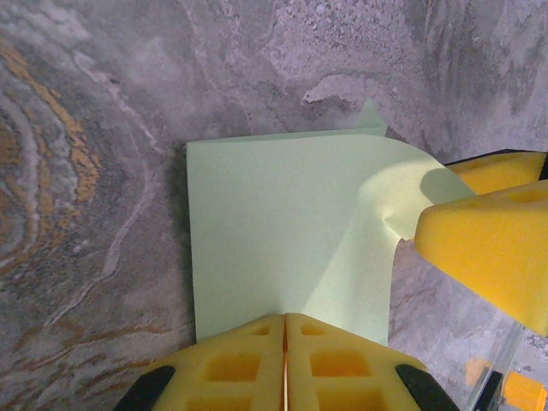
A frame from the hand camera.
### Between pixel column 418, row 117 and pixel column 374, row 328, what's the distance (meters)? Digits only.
0.090

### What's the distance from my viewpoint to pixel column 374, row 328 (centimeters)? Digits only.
13.7

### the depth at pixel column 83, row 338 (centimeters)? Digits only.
5.9

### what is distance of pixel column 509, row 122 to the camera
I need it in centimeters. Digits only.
26.2

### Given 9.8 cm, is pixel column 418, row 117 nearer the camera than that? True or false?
false

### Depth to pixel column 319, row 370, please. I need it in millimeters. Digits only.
71

